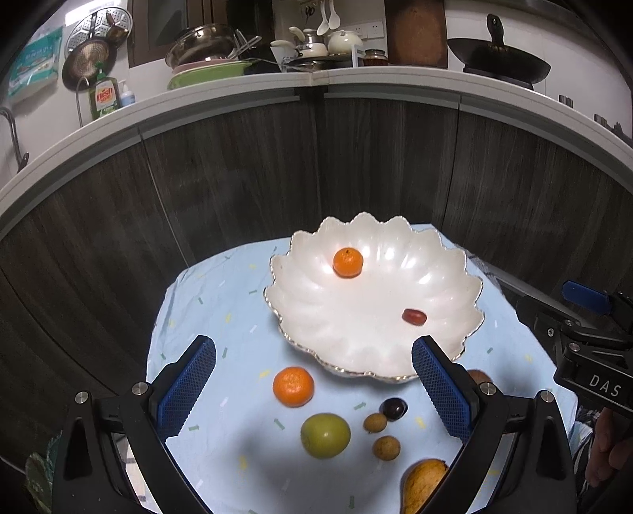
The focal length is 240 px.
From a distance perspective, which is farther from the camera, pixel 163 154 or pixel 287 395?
pixel 163 154

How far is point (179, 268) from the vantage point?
0.488m

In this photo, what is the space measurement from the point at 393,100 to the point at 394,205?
0.835ft

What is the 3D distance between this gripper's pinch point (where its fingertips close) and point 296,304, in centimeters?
19.4

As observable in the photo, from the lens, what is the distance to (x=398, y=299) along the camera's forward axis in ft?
1.107

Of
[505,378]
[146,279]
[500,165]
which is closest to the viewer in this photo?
[505,378]

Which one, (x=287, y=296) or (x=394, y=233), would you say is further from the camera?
(x=394, y=233)

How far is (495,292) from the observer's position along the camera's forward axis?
31.4 centimetres

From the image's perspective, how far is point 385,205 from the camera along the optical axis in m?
0.578

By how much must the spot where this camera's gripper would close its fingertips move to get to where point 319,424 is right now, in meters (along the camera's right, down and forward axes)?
(0.006, 0.105, 0.056)

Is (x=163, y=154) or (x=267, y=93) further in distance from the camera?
(x=267, y=93)

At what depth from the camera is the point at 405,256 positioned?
38.1cm

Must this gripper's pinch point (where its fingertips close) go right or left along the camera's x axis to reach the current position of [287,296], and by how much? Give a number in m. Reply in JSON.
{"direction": "left", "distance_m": 0.034}

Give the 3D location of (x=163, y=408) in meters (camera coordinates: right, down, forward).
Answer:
(-0.049, 0.046, 0.059)

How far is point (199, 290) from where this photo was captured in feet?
1.245

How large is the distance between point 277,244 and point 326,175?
1.029 feet

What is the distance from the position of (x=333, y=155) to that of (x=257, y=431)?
0.629 m

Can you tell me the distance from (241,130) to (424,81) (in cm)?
39.0

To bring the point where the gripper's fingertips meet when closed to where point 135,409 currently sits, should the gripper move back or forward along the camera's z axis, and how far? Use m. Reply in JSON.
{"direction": "back", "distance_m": 0.078}

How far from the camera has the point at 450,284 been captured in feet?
1.029

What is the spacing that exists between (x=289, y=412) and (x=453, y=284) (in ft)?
0.900

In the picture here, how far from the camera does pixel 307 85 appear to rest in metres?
0.484

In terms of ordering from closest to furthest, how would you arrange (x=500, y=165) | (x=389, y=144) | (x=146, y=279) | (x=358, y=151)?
(x=500, y=165) < (x=146, y=279) < (x=389, y=144) < (x=358, y=151)

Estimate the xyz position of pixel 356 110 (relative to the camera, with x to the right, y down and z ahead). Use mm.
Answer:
(100, -372, 476)

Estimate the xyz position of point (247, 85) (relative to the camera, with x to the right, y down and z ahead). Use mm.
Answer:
(-137, -379, 385)

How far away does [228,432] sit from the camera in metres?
0.210

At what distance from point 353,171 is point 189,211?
16.23 inches
